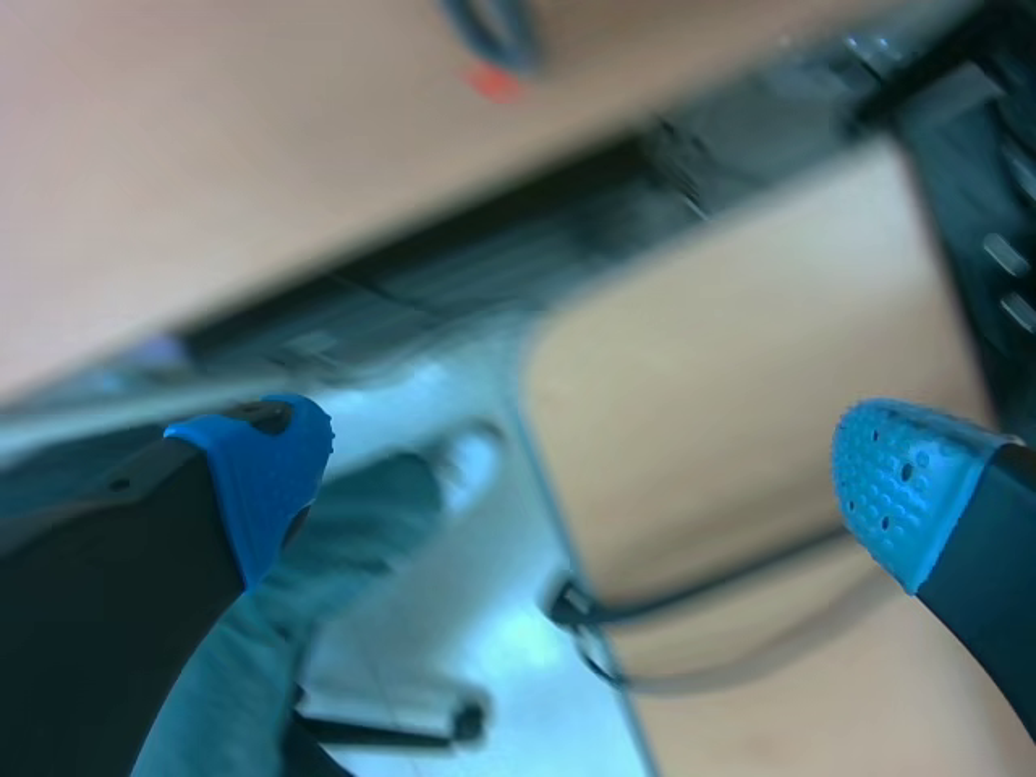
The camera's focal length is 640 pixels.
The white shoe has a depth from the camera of 110.4 cm.
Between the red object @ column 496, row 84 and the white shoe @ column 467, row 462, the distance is 79.2 cm.
